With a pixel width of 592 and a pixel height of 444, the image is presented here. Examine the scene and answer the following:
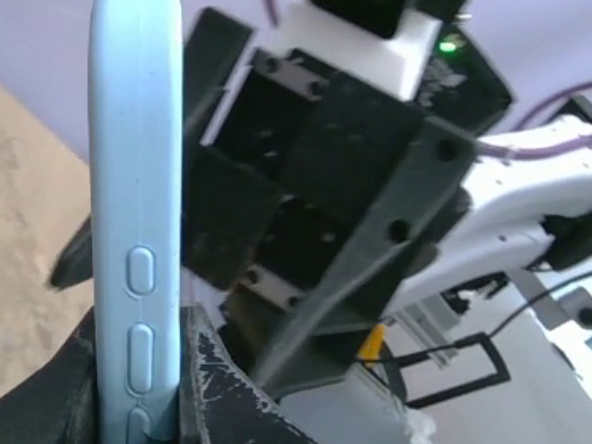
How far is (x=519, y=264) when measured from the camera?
57.8 cm

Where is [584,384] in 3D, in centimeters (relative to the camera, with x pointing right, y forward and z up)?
(111.3, 289.2, -63.4)

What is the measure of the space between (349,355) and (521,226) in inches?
12.54

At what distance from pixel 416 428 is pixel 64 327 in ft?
2.196

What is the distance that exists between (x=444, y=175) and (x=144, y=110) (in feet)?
0.569

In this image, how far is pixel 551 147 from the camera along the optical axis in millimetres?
506

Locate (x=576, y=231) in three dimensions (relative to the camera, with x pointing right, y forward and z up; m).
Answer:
(0.213, 0.565, -0.007)

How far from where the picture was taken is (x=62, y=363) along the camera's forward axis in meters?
0.106

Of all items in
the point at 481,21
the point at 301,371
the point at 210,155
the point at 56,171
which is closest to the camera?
the point at 301,371

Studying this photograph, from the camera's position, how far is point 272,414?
0.296 ft

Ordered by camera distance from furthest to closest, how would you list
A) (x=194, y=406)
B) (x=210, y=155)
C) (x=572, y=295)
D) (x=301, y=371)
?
1. (x=572, y=295)
2. (x=210, y=155)
3. (x=301, y=371)
4. (x=194, y=406)

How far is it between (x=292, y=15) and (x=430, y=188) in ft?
0.305

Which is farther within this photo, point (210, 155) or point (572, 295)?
point (572, 295)

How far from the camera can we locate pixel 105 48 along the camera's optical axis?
0.270 ft

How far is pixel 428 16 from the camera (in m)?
0.266

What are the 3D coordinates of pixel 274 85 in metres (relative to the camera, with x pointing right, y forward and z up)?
(-0.009, 0.274, 0.055)

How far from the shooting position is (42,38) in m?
0.678

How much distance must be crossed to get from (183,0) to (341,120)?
47.8cm

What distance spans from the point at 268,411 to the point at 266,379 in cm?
12.0

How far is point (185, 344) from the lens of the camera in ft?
0.390

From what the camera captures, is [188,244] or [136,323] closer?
[136,323]

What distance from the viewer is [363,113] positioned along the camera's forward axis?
26.1 centimetres

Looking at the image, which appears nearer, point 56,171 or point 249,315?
point 249,315
